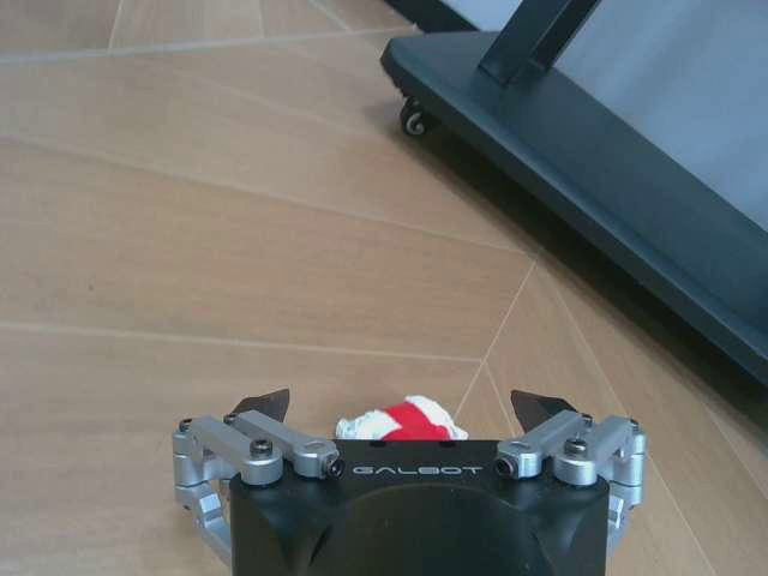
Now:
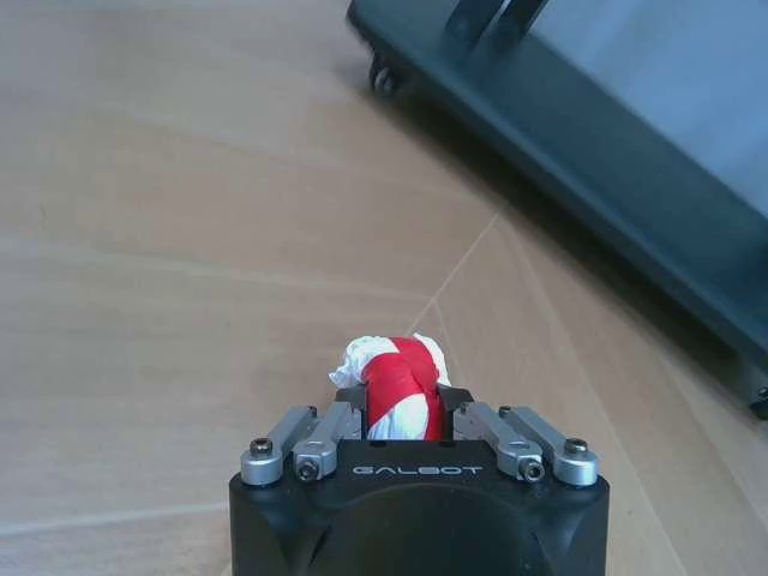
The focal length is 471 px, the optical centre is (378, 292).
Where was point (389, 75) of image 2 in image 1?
[420, 118]
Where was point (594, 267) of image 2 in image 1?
[632, 313]
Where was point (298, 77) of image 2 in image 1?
[329, 121]
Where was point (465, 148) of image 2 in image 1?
[496, 190]
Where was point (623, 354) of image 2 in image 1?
[671, 409]
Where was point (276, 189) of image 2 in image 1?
[318, 246]
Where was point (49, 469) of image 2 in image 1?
out of view
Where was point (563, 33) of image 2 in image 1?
[584, 68]
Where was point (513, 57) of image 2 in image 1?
[542, 96]
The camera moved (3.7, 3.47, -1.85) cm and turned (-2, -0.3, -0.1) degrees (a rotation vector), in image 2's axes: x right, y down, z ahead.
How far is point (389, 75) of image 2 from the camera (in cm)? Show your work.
Match in image 1: (420, 118)
Lens distortion: small
With the camera's turn undone = (420, 118) rotated by (2, 0.3, 0.1) degrees = (423, 99)
Parallax in x = 423 − 389 = 34 px
Pixels from centre = 423 − 378 = 45 px
Depth = (focal length × move right − pixels from centre × move ahead) ÷ parallax = (471 × 3.7 − 45 × (-1.85)) ÷ 34 = (1742.7 − (-83.25)) ÷ 34 = 1825.95 ÷ 34 = 53.7 cm
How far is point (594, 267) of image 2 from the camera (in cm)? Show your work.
Match in image 1: (632, 313)
Lens distortion: small
With the camera's turn undone = (632, 313) rotated by (2, 0.3, 0.1) degrees = (635, 297)
Parallax in x = 635 − 594 = 41 px
Pixels from centre = 635 − 378 = 257 px
Depth = (focal length × move right − pixels from centre × move ahead) ÷ parallax = (471 × 3.7 − 257 × (-1.85)) ÷ 41 = (1742.7 − (-475.45)) ÷ 41 = 2218.15 ÷ 41 = 54.1 cm
